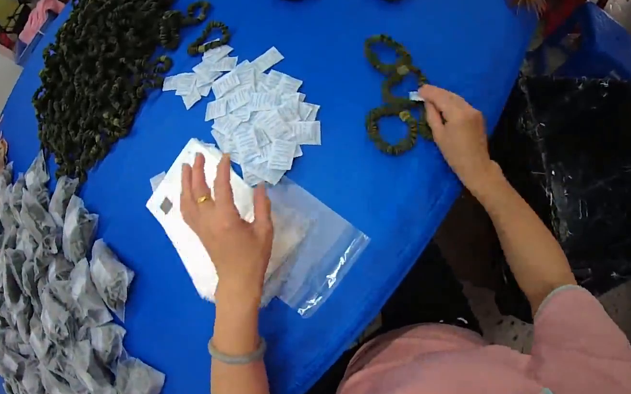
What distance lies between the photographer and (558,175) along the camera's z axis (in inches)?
27.96

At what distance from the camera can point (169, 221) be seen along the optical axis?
426mm

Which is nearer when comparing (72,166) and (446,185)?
(446,185)

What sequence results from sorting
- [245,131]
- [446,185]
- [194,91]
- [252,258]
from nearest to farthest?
[252,258] → [446,185] → [245,131] → [194,91]

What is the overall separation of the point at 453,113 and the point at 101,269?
0.59 metres

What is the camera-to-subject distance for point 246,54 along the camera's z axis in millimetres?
462

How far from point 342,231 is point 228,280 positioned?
16.1 centimetres

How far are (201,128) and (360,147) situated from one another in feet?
0.84

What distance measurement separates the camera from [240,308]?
0.29 meters

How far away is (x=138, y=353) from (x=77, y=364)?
0.483 feet

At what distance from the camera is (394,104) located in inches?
15.45

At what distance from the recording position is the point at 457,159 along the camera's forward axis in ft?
1.11

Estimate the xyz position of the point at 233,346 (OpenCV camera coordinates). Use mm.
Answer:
(-90, 168, 290)

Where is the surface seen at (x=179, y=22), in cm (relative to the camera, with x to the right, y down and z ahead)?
(-28.2, -37.0, 49.3)

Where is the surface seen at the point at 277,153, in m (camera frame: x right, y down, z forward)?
(-0.051, -0.060, 0.398)

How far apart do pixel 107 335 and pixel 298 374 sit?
35.6cm

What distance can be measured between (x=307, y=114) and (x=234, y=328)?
296 millimetres

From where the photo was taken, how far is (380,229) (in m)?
0.38

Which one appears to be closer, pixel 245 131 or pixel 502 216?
pixel 502 216

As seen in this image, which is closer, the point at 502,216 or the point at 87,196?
the point at 502,216

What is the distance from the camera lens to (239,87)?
1.418 ft

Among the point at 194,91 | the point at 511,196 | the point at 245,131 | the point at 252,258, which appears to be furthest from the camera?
the point at 194,91

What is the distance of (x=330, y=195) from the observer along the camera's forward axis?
0.39 m
